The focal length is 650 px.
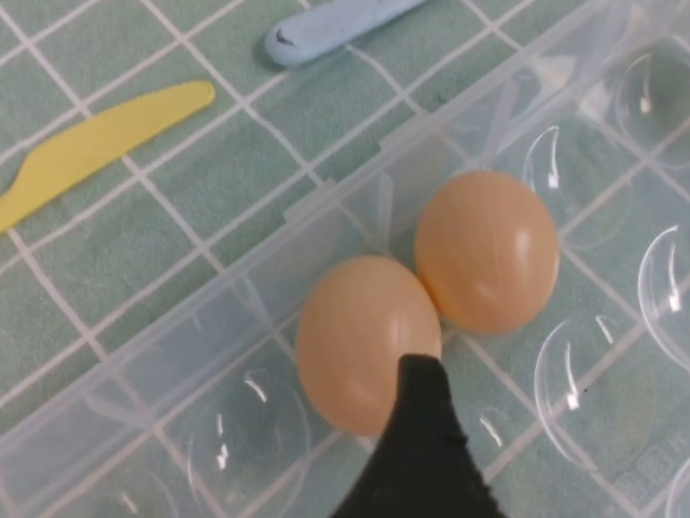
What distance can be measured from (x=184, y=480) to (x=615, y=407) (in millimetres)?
144

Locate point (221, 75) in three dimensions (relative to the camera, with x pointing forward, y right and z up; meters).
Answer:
(0.276, -0.053, 0.080)

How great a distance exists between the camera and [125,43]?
0.939ft

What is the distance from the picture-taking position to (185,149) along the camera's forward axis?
10.32 inches

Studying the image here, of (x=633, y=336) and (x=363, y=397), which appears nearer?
(x=363, y=397)

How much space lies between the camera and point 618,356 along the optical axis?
226 millimetres

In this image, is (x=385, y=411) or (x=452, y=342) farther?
(x=452, y=342)

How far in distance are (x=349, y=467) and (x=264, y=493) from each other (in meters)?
0.029

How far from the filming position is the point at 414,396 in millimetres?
96

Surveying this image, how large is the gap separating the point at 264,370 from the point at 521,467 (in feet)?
0.299

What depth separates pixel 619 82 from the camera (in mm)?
263

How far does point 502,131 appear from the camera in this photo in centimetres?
24.7

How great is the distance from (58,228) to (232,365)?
0.088m

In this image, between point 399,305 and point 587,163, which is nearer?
point 399,305

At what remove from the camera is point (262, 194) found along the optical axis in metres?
0.252

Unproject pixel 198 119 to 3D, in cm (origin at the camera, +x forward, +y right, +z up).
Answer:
(26.7, -6.0, 5.9)

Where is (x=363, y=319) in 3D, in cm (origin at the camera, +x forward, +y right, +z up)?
(18.2, 0.5, -1.5)

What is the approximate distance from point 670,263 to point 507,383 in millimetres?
75

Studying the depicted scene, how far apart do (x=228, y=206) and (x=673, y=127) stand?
0.175 m

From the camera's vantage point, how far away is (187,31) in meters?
0.287

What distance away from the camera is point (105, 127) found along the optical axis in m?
0.262
